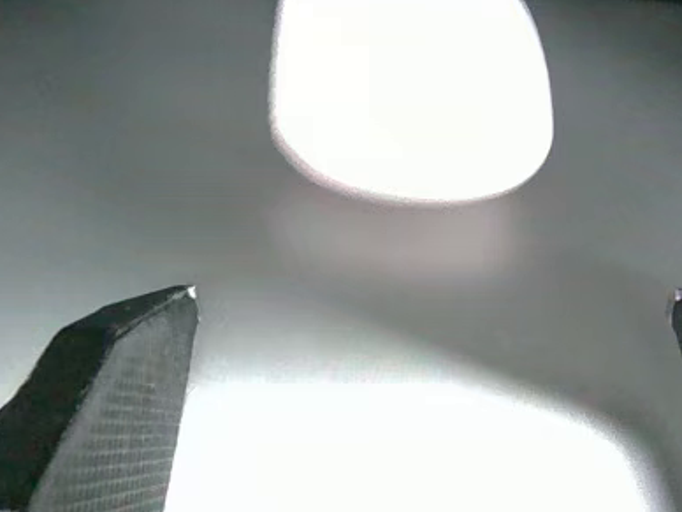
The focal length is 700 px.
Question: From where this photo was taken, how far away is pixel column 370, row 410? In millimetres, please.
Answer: ~101 millimetres

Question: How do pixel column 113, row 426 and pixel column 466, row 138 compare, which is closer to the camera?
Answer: pixel column 113, row 426

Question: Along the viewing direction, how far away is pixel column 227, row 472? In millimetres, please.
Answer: ~94 millimetres

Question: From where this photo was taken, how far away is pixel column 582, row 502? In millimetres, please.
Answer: ~92 millimetres

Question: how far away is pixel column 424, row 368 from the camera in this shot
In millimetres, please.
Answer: ~105 millimetres

